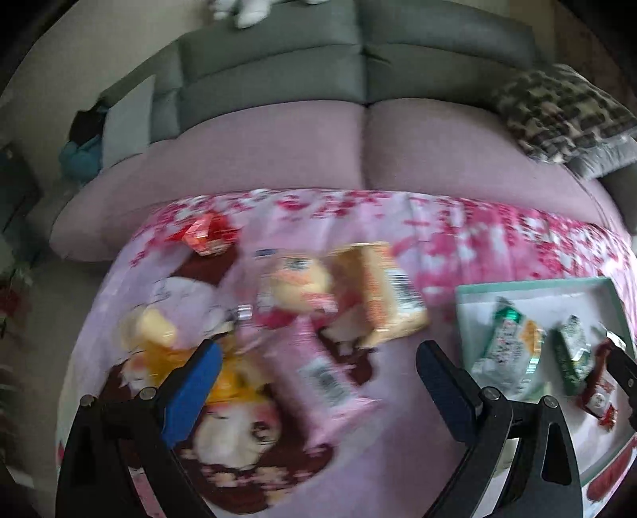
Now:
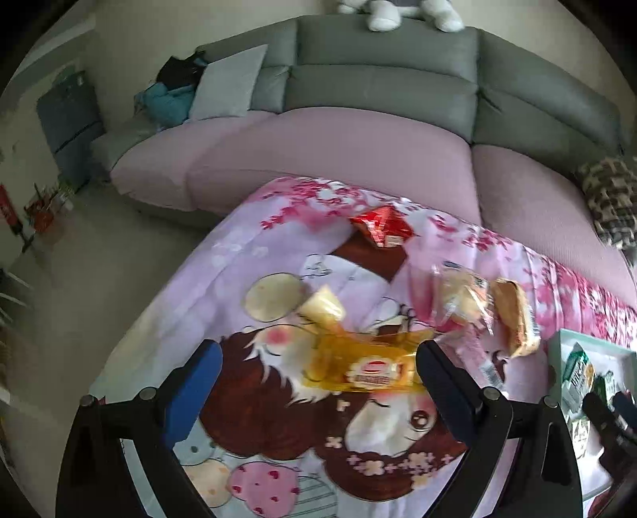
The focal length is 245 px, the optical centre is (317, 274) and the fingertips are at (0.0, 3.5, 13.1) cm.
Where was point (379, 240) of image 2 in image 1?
[203, 248]
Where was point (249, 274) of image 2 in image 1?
[119, 313]
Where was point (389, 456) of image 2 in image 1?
[236, 469]
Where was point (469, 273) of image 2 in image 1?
[283, 257]
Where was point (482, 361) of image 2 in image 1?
[303, 362]
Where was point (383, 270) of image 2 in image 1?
[213, 277]
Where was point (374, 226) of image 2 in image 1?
[192, 238]
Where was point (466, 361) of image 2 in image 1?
[280, 365]
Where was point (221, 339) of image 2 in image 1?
[107, 373]
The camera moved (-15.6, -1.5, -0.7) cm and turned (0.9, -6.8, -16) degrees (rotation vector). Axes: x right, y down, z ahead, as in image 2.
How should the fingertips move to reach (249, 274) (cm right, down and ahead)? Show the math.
Same point in image 1: (119, 313)
Lens distortion: too large to triangulate
Estimated depth ≈ 28.3 cm
Right of the camera ≈ -8.1 cm
Down from the camera ≈ 0.0 cm
From the fingertips = (right, down, depth) - fingertips = (-8.1, 0.0, 28.3) - (0.0, 3.5, 13.1) = (-8.1, -3.5, 15.2) cm
Between the fingers? no
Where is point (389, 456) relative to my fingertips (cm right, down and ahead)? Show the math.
Same point in image 1: (236, 469)
Lens distortion: too large to triangulate
Estimated depth ≈ 16.4 cm
Right of the camera ≈ 6.3 cm
Down from the camera ≈ 16.0 cm
From the fingertips = (right, down, depth) - fingertips = (6.3, 16.0, 16.4) - (0.0, 3.5, 13.1) = (6.3, 12.5, 3.3) cm
Between the fingers? no
